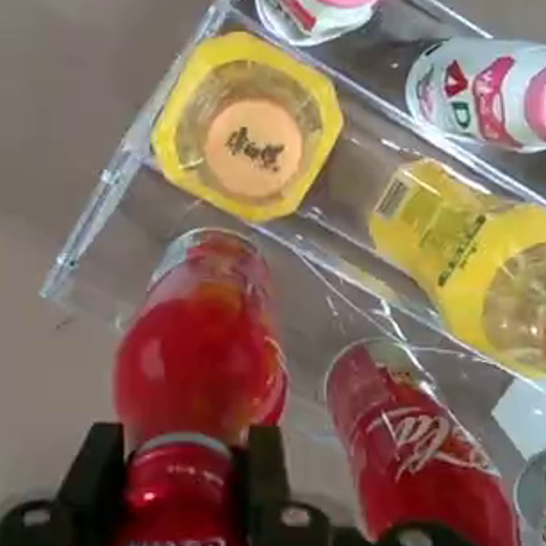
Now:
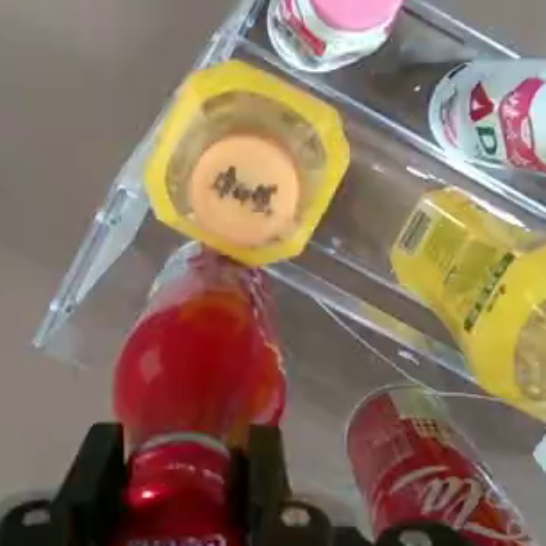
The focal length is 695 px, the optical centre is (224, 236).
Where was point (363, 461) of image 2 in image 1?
[342, 404]
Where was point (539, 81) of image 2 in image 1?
[511, 60]
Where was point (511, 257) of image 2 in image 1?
[483, 220]
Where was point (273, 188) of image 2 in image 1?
[280, 147]
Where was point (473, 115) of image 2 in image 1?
[448, 90]
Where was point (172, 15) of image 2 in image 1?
out of view
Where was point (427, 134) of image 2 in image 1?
[404, 108]
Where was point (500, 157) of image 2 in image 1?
[472, 131]
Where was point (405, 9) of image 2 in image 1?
out of view
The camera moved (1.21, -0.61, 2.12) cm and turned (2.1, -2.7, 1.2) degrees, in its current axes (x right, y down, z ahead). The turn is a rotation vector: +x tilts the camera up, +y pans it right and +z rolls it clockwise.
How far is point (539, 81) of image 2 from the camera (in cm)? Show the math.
Same point in image 1: (511, 60)
Lens distortion: small
With the camera's turn undone = (511, 60) rotated by (-2.1, 2.7, -1.2) degrees = (544, 77)
Parallax in x = 544 − 539 = 5 px, too small to triangulate
Depth by eye ≈ 31.9 cm
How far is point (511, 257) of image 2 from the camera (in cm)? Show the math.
Same point in image 1: (483, 220)
Lens distortion: small
With the camera's turn undone = (483, 220) rotated by (-2.1, 2.7, -1.2) degrees = (521, 240)
Parallax in y = 240 − 257 = -17 px
Pixels from centre = 240 − 236 = 4 px
Depth = (focal length × move down − pixels from centre × move ahead) / parallax = (695 × (-0.61) − 4 × 2.12) / (-17) = (-423.95 − 8.48) / (-17) = -432.43 / (-17) = 25.4 cm
